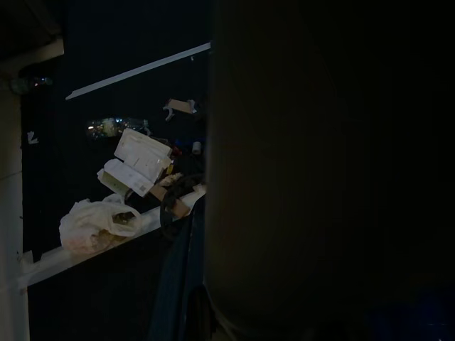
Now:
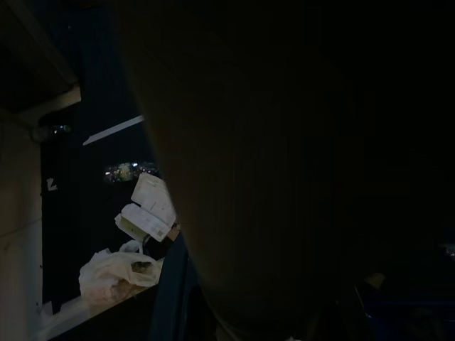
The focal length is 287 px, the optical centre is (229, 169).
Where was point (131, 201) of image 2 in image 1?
[114, 156]
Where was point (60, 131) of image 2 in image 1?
[41, 84]
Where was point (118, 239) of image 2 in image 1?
[98, 192]
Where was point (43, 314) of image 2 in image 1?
[23, 262]
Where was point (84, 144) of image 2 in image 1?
[66, 99]
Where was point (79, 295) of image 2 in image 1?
[59, 245]
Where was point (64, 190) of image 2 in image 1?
[44, 144]
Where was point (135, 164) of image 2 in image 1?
[119, 120]
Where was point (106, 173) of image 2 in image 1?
[90, 128]
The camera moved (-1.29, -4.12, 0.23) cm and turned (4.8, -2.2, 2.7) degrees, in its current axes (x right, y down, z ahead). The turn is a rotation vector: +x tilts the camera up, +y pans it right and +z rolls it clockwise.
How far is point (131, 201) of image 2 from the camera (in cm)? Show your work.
Same point in image 1: (114, 156)
Lens distortion: small
With the camera's turn undone = (114, 156) rotated by (-4.8, 2.2, -2.7) degrees = (127, 185)
Parallax in y = 185 − 201 = -16 px
Pixels from centre = 185 − 169 = 16 px
Depth = (focal length × move down − pixels from centre × move ahead) / parallax = (287 × (-4.12) − 16 × 0.23) / (-16) = (-1182.44 − 3.68) / (-16) = -1186.12 / (-16) = 74.1 cm
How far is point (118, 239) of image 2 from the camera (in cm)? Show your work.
Same point in image 1: (98, 192)
Lens distortion: small
With the camera's turn undone = (98, 192) rotated by (-4.8, 2.2, -2.7) degrees = (112, 222)
Parallax in y = 222 − 239 = -17 px
Pixels from centre = 222 − 169 = 53 px
Depth = (focal length × move down − pixels from centre × move ahead) / parallax = (287 × (-4.12) − 53 × 0.23) / (-17) = (-1182.44 − 12.19) / (-17) = -1194.63 / (-17) = 70.3 cm
